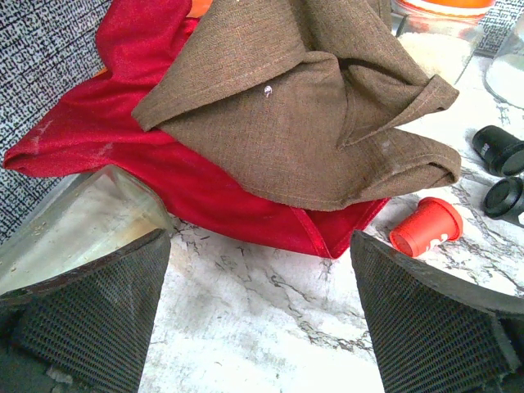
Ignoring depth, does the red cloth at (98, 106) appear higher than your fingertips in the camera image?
yes

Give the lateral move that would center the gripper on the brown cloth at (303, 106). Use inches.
1.5 inches to the right

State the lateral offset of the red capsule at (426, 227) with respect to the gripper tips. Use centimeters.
12.0 centimeters to the right

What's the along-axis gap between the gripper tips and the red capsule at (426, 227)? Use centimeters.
4.3 centimeters

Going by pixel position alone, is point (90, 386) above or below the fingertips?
below

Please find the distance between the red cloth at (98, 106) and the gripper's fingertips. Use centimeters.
23.9 centimeters

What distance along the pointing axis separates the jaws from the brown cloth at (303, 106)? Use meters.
0.134 meters

